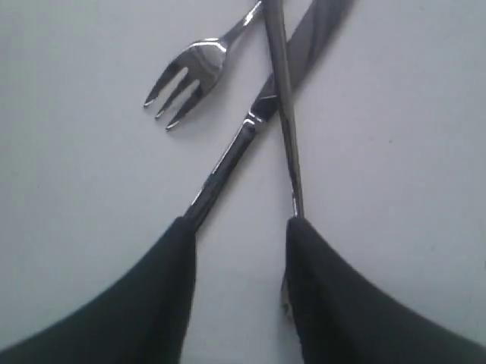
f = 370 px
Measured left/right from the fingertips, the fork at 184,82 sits three centimetres left.
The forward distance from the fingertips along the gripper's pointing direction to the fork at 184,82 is ten centimetres.
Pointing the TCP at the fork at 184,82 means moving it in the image up.
